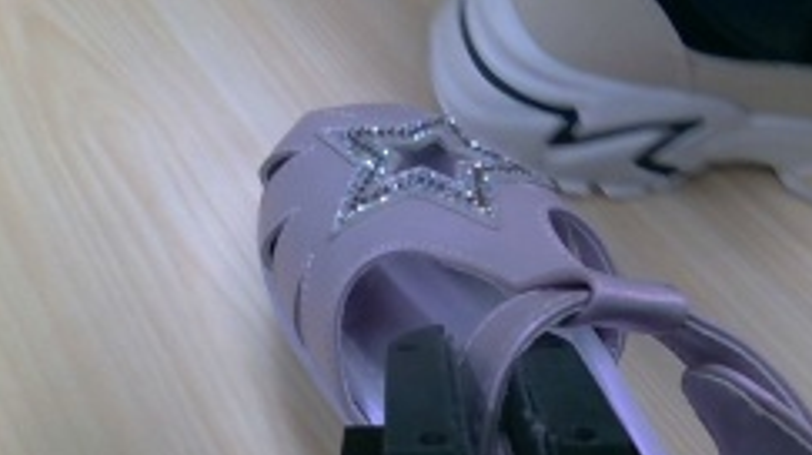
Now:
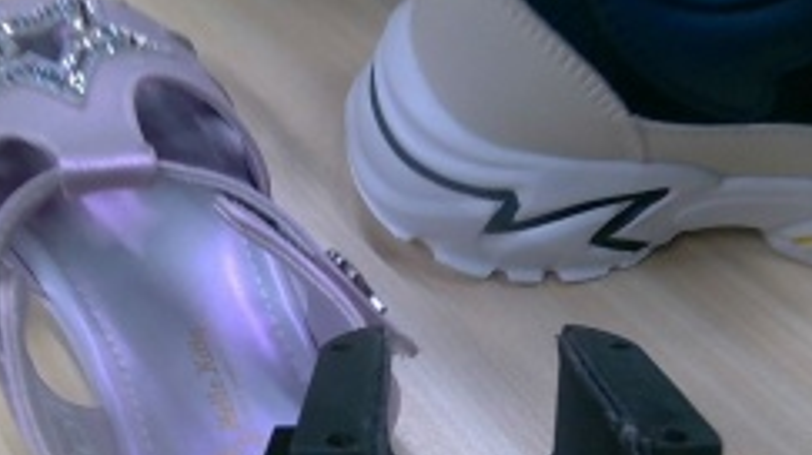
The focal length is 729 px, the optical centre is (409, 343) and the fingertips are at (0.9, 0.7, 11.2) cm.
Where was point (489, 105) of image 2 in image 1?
[564, 29]
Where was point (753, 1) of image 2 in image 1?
out of view
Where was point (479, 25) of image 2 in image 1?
out of view
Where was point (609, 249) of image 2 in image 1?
[647, 170]
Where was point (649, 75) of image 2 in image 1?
[705, 13]
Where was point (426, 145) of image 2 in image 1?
[505, 62]
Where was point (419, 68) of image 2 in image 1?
out of view
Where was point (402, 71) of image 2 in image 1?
out of view
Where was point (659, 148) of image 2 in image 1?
[704, 80]
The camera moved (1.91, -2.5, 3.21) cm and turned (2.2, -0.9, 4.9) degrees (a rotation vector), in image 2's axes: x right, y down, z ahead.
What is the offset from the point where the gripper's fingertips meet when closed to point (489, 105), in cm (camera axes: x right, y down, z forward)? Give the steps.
Same point in image 1: (564, 29)
Lens distortion: small
With the camera's turn undone = (564, 29) rotated by (-2.2, 0.9, -4.9) degrees = (548, 48)
Disparity in x = 548 - 489 = 59 px
Pixels from centre = 548 - 409 = 139 px
Depth = (focal length * move right - pixels from centre * move ahead) / disparity = (729 * 1.91 - 139 * 3.21) / 59 = (1392.39 - 446.19) / 59 = 946.2 / 59 = 16.0 cm
Right of the camera = (x - centre x) * depth / focal length = (489 - 409) * 16.0 / 729 = 1.8 cm
Down from the camera = (y - centre y) * depth / focal length = (105 - 343) * 16.0 / 729 = -5.2 cm
Offset = (right, down, depth) - fingertips = (1.8, -5.2, 16.0) - (0.9, 0.7, 11.2) = (0.9, -5.9, 4.8) cm
Would closing now pinch that exact spot? no
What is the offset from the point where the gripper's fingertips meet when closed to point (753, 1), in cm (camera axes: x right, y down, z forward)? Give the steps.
Same point in image 1: out of view, so can't triangulate
Estimated depth: about 12.6 cm
Right of the camera = (x - centre x) * depth / focal length = (753 - 409) * 12.6 / 729 = 5.9 cm
Down from the camera = (y - centre y) * depth / focal length = (1 - 343) * 12.6 / 729 = -5.9 cm
Offset = (right, down, depth) - fingertips = (5.9, -5.9, 12.6) - (0.9, 0.7, 11.2) = (5.0, -6.6, 1.4) cm
Would closing now pinch that exact spot? no
